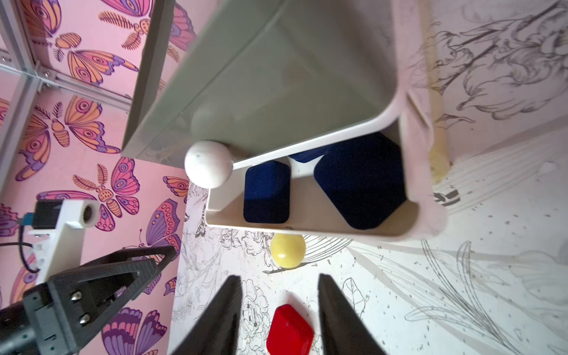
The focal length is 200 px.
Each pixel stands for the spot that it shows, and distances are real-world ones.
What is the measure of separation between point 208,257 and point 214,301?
450mm

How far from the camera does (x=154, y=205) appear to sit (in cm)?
64.8

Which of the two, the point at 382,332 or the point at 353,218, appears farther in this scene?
the point at 382,332

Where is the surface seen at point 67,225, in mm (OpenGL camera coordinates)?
(-228, -52, -215)

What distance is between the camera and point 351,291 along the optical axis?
224 mm

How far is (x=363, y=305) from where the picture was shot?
0.697 feet

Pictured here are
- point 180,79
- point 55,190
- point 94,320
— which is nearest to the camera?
point 180,79

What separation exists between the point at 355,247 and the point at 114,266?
250 mm

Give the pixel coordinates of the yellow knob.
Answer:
(287, 250)

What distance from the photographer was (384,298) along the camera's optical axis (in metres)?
0.200

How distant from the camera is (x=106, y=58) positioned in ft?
1.550

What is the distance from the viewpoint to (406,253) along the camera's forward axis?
0.633 feet

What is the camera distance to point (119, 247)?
575 millimetres

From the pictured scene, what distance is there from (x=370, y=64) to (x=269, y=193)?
14.9 centimetres

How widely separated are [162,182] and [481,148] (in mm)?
758

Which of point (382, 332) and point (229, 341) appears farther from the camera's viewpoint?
point (382, 332)

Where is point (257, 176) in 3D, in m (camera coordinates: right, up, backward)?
(-0.024, -0.003, -0.217)

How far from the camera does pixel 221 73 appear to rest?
0.210 ft
